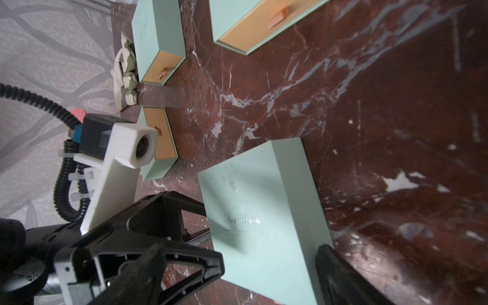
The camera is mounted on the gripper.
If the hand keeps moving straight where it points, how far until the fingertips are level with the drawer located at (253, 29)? 0.081 meters
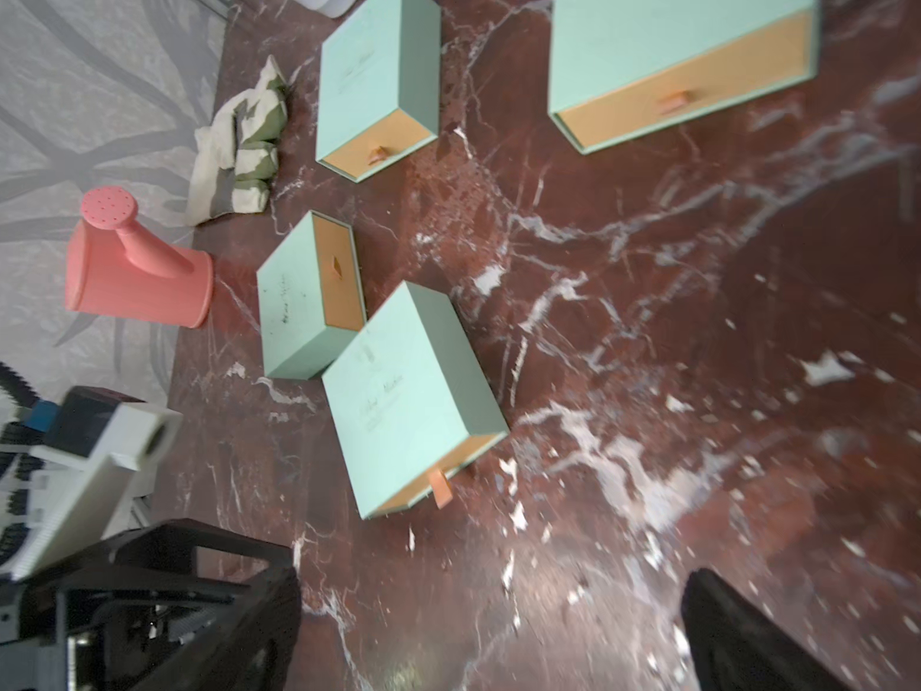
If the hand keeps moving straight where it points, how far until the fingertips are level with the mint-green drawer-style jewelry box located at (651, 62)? 0.119 meters
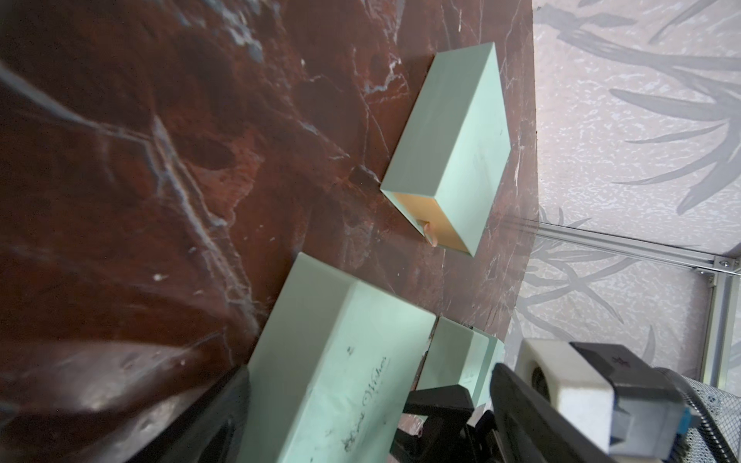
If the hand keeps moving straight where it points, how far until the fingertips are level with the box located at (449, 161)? 0.069 meters
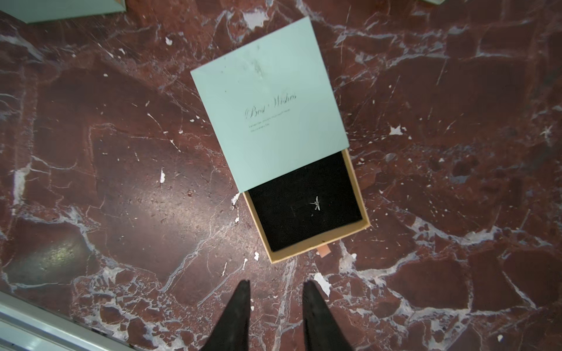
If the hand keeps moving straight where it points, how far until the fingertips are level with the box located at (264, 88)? 0.094 meters
